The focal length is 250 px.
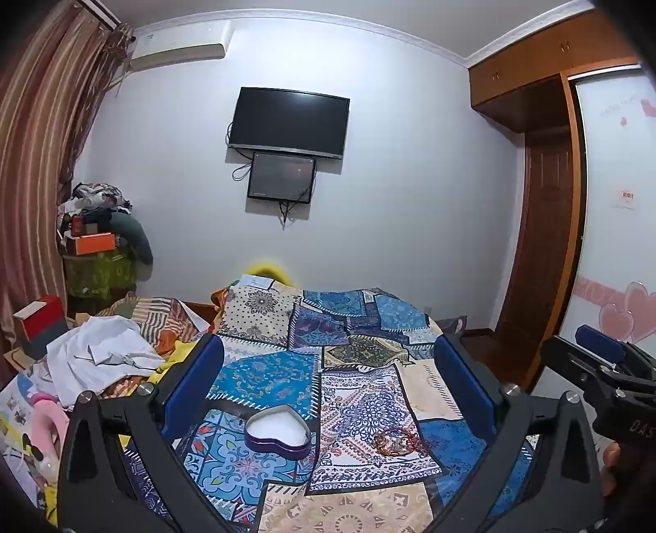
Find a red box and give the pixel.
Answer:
(39, 324)

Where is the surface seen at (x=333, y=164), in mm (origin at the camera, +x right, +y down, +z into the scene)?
(28, -659, 1570)

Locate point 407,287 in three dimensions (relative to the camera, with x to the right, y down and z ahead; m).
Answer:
(0.601, 0.174, 1.855)

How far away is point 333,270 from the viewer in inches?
68.24

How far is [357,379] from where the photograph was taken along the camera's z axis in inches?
19.47

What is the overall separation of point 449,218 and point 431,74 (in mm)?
1234

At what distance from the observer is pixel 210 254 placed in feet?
5.17

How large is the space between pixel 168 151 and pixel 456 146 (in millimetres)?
2151

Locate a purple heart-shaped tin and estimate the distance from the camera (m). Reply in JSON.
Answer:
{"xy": [278, 431], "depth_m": 0.321}

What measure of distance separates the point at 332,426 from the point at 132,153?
2.04 meters

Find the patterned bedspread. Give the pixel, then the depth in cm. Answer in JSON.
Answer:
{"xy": [361, 394], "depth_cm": 43.7}

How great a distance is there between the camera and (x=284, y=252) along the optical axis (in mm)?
1655

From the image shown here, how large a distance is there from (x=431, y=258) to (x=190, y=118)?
80.77 inches

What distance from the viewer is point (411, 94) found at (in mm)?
1522

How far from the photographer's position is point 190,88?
50.28 inches

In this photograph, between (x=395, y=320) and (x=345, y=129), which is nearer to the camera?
(x=395, y=320)

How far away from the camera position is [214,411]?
339 mm

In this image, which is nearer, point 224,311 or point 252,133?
point 224,311

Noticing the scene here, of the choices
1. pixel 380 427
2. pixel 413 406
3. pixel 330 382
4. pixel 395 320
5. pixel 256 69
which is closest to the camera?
pixel 380 427

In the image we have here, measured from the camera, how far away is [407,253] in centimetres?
178.7
